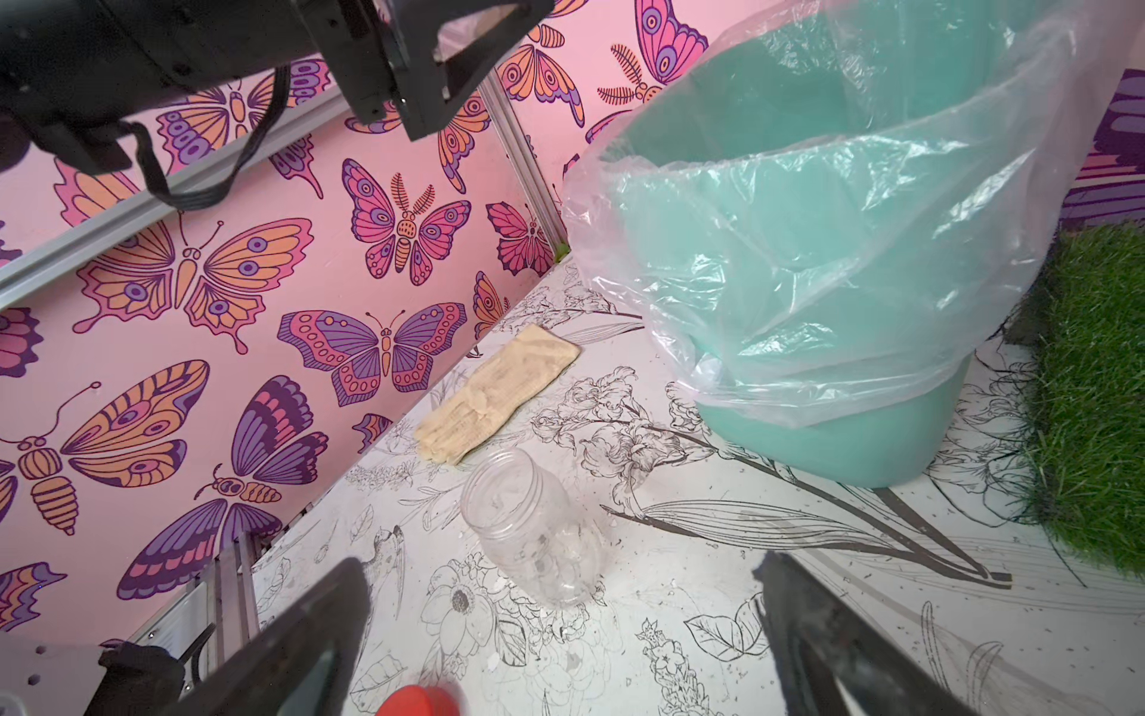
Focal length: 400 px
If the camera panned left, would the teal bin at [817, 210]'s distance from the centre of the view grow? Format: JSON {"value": "yes"}
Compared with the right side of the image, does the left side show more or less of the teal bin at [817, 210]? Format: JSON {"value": "less"}
